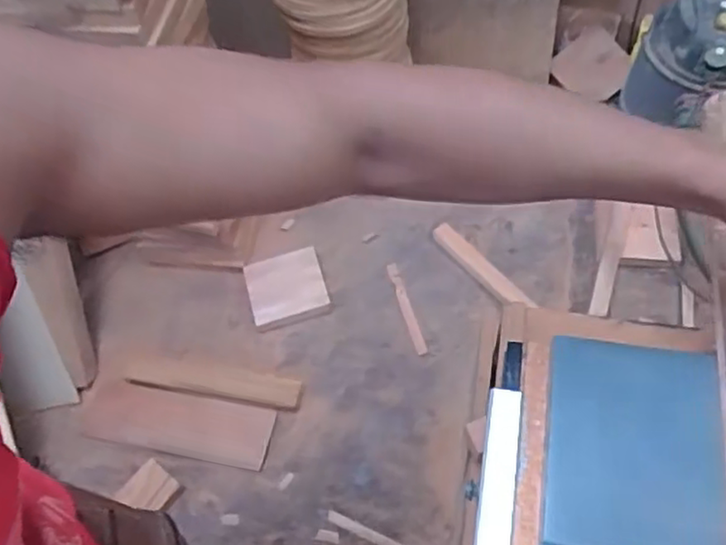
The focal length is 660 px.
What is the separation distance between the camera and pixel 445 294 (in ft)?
4.860

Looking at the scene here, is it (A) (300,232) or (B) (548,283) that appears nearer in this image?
(B) (548,283)

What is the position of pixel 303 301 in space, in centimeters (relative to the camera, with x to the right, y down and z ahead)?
(-13.9, 6.7, 154.9)

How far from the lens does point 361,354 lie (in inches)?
57.61

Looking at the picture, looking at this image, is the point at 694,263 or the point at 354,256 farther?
the point at 354,256

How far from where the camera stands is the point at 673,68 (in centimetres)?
135.5

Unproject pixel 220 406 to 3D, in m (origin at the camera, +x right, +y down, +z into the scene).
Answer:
(-0.316, 0.297, 1.472)

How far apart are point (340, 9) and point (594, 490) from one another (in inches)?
41.86

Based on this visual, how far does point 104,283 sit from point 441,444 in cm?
96.1

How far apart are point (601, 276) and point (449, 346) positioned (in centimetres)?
38.7

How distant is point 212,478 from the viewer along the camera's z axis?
139.5cm

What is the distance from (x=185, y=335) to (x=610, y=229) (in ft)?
3.498

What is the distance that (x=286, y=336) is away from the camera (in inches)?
59.63

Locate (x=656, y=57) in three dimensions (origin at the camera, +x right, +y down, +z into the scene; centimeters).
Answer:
(62.2, -45.4, 137.7)

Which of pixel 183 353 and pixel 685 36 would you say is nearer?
pixel 685 36

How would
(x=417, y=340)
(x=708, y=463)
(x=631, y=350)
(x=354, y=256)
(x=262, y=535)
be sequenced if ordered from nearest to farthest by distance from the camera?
(x=708, y=463)
(x=631, y=350)
(x=262, y=535)
(x=417, y=340)
(x=354, y=256)

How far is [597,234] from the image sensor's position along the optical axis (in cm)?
151.8

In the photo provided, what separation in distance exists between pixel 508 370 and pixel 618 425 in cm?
9.0

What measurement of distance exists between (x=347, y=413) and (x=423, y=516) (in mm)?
258

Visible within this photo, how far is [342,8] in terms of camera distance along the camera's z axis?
1.264 m

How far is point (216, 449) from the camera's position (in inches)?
55.98

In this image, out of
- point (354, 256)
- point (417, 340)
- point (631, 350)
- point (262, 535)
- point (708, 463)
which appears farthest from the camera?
point (354, 256)

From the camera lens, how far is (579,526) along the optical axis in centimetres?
44.7
